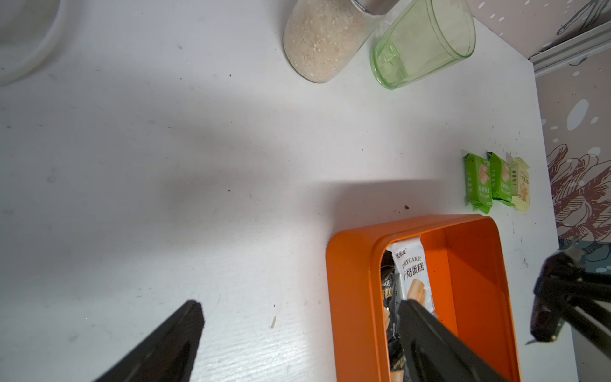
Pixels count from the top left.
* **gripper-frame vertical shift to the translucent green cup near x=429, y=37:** up: 4.5 inches
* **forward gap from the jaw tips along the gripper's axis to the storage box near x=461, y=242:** 5.6 inches
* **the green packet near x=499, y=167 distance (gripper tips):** 16.4 inches
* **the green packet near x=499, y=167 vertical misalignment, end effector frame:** down: 1.7 inches
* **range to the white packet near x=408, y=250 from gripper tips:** 5.6 inches
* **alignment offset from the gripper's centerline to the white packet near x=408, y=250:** right: 3.9 inches / down: 1.9 inches
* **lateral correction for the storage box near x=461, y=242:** right
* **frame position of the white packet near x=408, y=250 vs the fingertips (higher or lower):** higher
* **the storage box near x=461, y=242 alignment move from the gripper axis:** right: 7.6 inches / down: 3.4 inches
